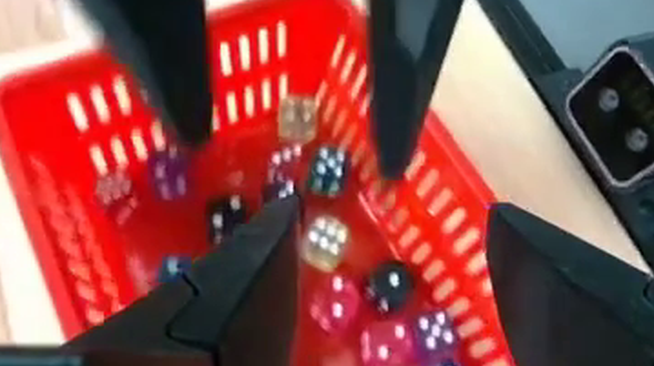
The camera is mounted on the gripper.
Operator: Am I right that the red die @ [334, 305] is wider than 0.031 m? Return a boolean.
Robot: False
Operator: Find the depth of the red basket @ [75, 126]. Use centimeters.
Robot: 18.4 cm
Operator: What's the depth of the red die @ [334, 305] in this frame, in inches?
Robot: 7.7 in
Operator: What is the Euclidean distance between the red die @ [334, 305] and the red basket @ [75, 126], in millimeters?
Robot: 100 mm
